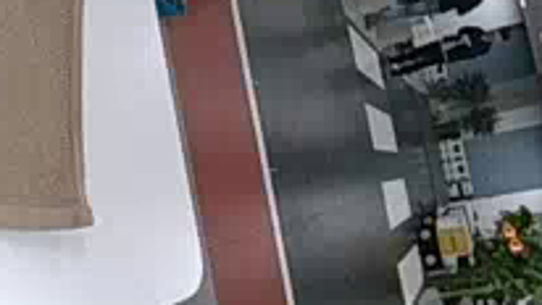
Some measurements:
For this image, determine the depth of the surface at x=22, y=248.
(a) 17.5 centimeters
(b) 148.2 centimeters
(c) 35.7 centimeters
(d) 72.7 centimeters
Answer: (c) 35.7 centimeters
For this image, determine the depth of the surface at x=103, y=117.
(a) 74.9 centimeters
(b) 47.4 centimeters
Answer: (b) 47.4 centimeters
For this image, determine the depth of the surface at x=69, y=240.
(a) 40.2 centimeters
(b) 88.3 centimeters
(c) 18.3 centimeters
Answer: (a) 40.2 centimeters
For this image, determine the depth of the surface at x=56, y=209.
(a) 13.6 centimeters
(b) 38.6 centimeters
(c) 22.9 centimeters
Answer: (b) 38.6 centimeters
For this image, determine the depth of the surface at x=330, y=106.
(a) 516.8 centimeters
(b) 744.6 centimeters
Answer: (a) 516.8 centimeters
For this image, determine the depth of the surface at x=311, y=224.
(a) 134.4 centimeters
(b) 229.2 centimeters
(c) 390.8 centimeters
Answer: (c) 390.8 centimeters
